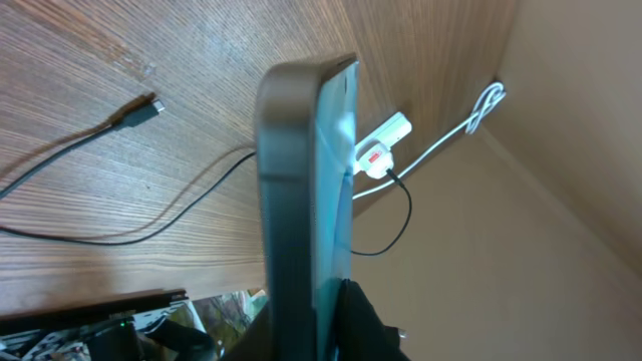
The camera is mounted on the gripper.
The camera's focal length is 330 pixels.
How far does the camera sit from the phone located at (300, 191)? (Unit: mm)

52 mm.

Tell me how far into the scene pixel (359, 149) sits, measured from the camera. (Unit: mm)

525 mm.

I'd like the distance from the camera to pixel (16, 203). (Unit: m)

0.250 m.

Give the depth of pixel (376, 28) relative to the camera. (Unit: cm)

33.0 cm.

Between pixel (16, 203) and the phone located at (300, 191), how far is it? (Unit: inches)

12.1 in.

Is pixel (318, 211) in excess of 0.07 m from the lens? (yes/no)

No.

